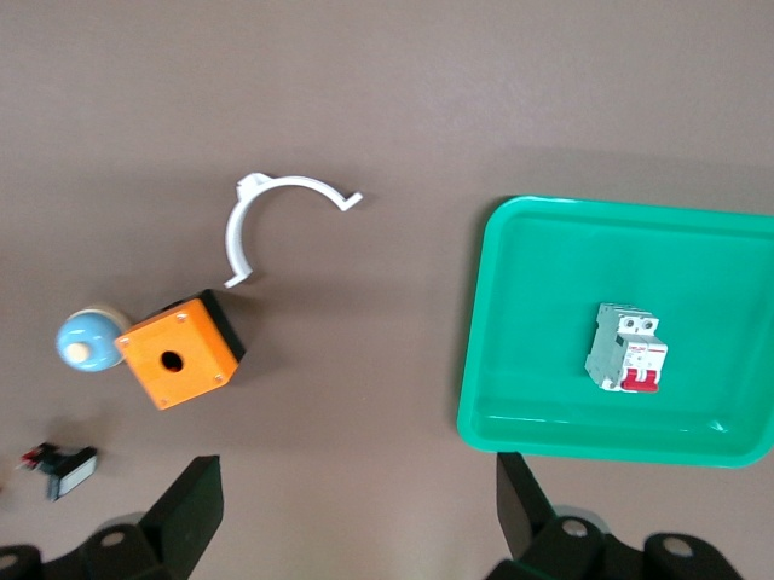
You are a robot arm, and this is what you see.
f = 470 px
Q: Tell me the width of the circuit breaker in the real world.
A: 6.6 cm
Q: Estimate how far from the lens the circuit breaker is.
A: 40.7 cm
